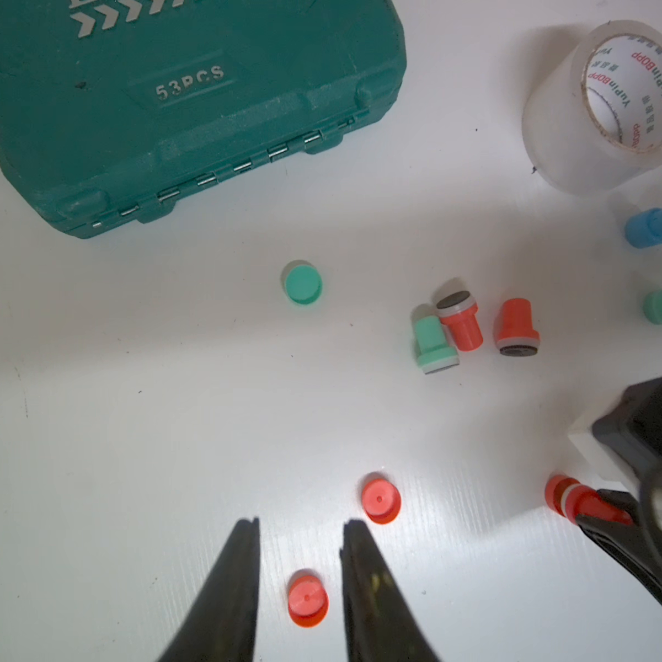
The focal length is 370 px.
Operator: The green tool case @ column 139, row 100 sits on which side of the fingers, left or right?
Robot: left
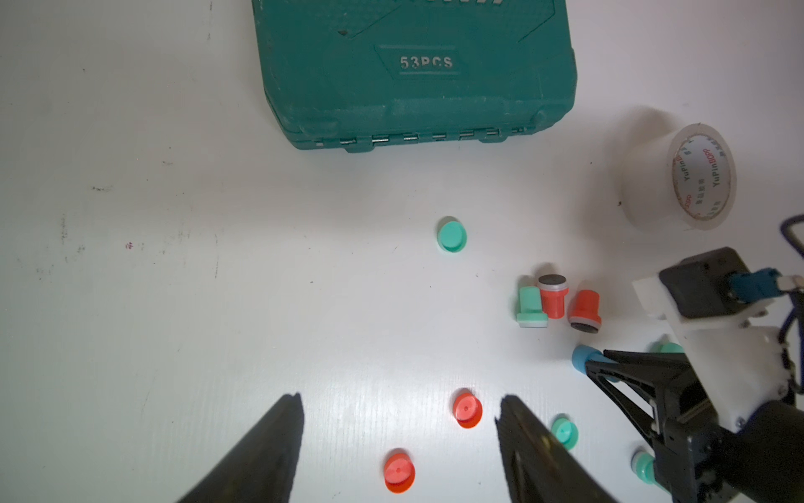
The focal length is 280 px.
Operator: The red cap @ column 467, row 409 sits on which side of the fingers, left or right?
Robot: right
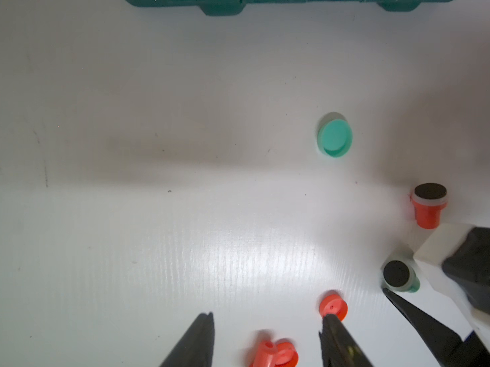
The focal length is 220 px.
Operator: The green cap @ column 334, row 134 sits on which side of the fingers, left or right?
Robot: right
